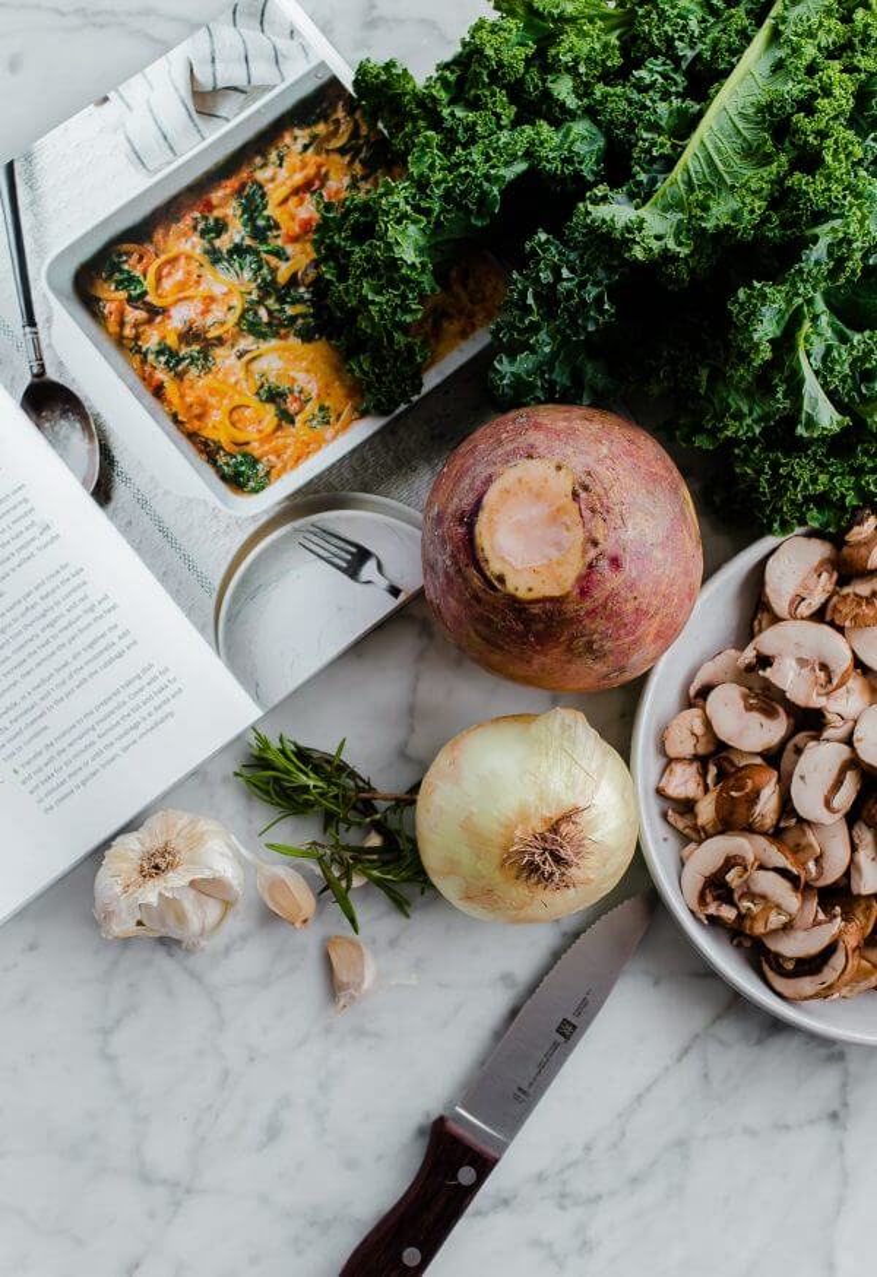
camera depth of the mushroom slice with brown cap at pixel (801, 661): 63.6cm
the yellow onion at pixel (528, 817) camera depth: 60.4cm
camera depth of the spot at (193, 164): 64.2cm
measured depth of the rosemary sprig at pixel (339, 817): 64.9cm
line length the spot at (193, 164) to the yellow onion at pixel (528, 817): 29.4cm
the spot at (22, 367) depth value: 63.5cm
the spot at (322, 330) to the mushroom slice with brown cap at pixel (801, 661) dist: 23.4cm
lens-to-spot at (322, 330) distance: 64.2cm
